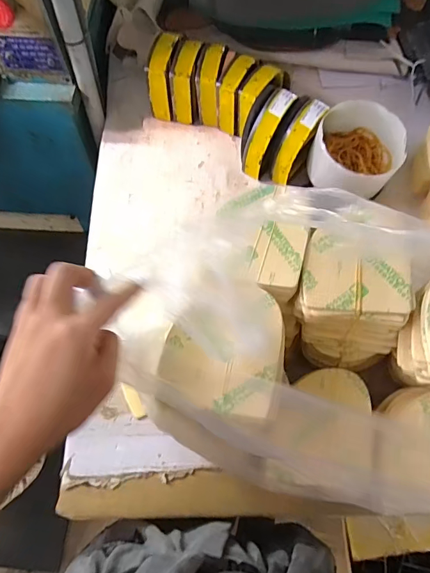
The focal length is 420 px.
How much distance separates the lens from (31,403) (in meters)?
0.29

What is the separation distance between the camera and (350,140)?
63.4 centimetres

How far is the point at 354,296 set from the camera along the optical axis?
1.334 ft

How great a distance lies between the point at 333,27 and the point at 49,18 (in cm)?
48.3

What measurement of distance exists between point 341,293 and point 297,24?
577 millimetres

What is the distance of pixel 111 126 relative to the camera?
712 mm

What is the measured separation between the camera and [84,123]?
0.69 m

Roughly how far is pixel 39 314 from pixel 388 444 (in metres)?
0.38

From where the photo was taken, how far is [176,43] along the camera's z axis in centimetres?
64.2

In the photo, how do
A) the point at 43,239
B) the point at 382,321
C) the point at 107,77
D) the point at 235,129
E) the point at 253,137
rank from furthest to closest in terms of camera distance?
the point at 43,239 → the point at 107,77 → the point at 235,129 → the point at 253,137 → the point at 382,321

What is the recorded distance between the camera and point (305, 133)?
0.59m

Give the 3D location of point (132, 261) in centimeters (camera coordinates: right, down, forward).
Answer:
(-12.4, -3.7, 62.7)

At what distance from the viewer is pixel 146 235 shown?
63.7cm

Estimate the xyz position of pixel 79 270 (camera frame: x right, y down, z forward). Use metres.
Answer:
(-0.110, -0.013, 0.336)

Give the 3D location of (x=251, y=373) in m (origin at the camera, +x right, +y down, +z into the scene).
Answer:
(0.034, 0.080, 0.380)

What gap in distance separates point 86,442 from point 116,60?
655mm

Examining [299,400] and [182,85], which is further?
[182,85]

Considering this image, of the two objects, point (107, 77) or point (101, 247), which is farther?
point (107, 77)

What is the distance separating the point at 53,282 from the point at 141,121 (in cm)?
48.3

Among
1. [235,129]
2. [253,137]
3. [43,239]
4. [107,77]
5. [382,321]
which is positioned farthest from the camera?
[43,239]

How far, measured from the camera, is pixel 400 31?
0.75 m

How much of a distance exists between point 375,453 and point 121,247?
0.43m

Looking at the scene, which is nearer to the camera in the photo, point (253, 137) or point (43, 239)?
point (253, 137)
